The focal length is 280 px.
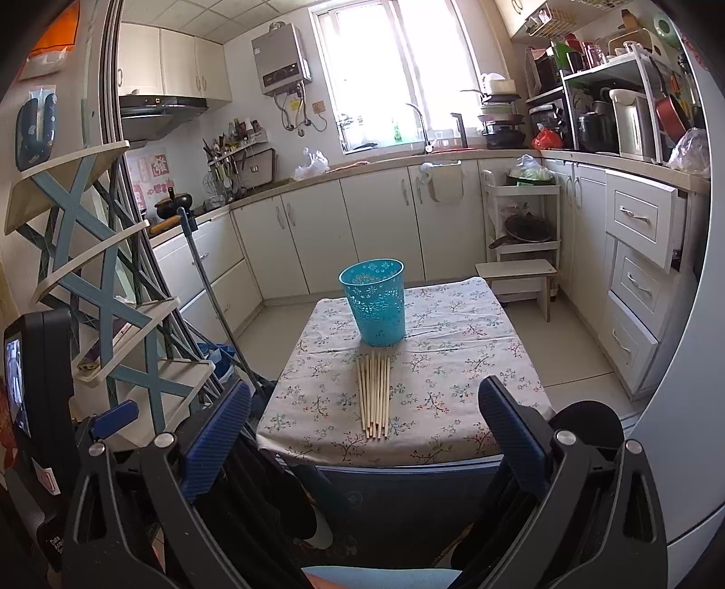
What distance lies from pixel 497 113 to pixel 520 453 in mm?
1800

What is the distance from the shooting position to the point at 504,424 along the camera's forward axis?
84mm

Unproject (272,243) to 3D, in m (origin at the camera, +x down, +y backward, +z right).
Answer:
(-0.377, -1.666, -0.580)

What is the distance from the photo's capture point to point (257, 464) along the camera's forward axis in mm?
371

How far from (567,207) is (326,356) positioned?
48.11 inches

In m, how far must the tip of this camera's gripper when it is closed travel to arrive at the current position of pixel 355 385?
0.404

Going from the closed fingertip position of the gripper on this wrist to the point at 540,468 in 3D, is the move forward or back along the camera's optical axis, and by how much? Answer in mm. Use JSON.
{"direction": "back", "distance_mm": 72}

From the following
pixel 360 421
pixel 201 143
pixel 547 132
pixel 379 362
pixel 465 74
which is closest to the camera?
pixel 360 421

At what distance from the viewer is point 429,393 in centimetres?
45.7

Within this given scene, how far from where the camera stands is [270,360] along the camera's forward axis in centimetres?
138.0

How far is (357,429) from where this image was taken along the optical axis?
417 mm

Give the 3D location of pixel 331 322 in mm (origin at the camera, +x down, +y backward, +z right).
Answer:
(49, -736, -87)

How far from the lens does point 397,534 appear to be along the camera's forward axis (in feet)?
1.801

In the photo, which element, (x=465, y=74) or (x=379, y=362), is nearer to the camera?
(x=379, y=362)

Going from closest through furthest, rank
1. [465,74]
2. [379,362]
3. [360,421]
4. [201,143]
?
[360,421]
[379,362]
[465,74]
[201,143]

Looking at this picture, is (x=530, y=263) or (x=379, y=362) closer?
(x=379, y=362)

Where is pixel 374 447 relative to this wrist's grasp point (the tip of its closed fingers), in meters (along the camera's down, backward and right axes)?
(0.179, -0.253, 0.013)

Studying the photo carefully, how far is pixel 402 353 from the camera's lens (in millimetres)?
575

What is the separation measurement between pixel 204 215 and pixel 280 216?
466mm

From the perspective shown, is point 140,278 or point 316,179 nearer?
point 140,278

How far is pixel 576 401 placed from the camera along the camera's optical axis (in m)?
0.740

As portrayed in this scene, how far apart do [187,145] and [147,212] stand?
72.4 cm

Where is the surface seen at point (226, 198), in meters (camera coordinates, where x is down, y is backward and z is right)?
(-0.812, -1.852, -1.060)

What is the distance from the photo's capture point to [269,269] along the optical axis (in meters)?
1.767

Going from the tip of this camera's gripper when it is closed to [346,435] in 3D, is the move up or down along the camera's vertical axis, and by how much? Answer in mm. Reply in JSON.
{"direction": "down", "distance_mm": 172}

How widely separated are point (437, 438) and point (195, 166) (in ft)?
8.124

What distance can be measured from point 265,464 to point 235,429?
0.388 meters
